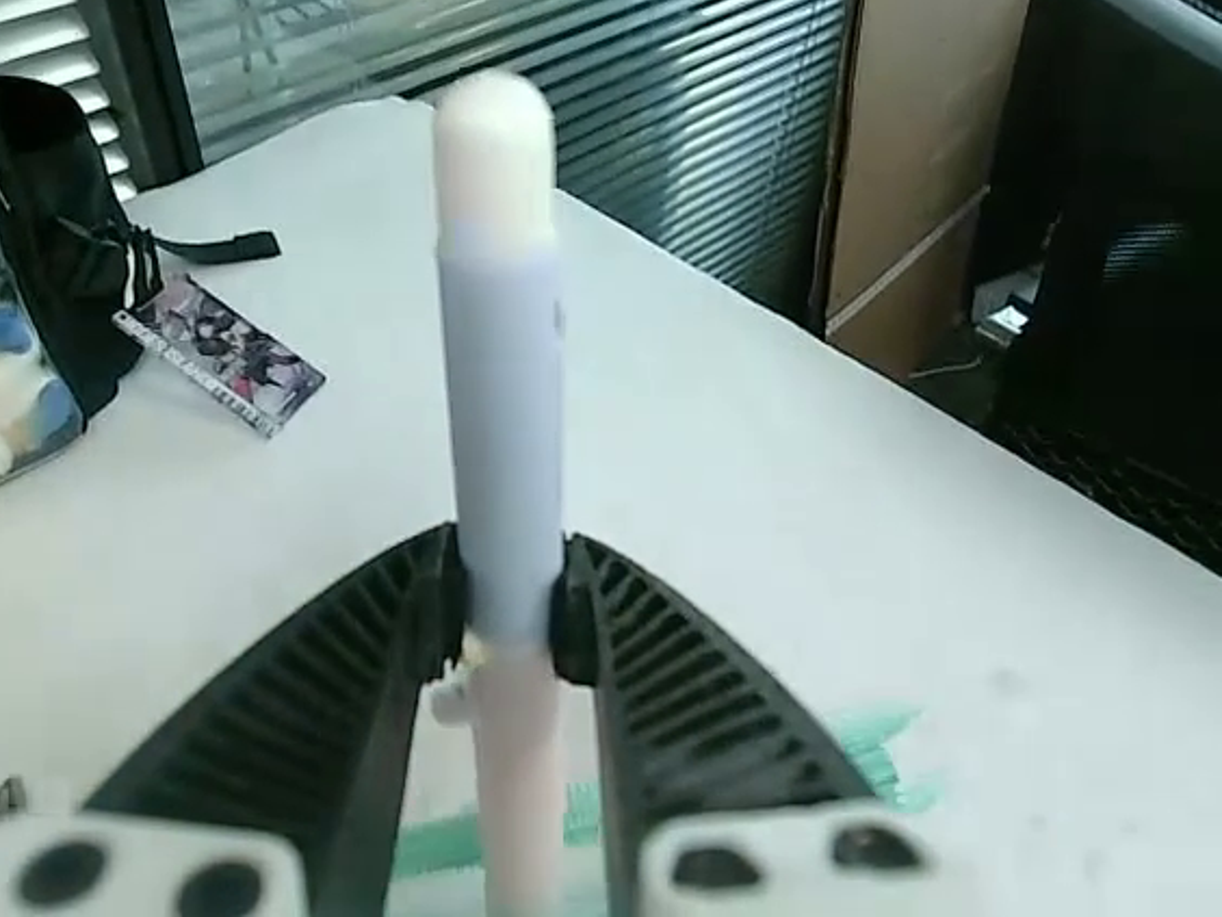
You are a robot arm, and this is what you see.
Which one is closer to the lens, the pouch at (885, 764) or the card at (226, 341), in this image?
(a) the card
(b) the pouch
b
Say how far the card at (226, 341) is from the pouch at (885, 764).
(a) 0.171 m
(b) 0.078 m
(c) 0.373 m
c
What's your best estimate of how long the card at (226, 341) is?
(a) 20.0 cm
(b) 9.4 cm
b
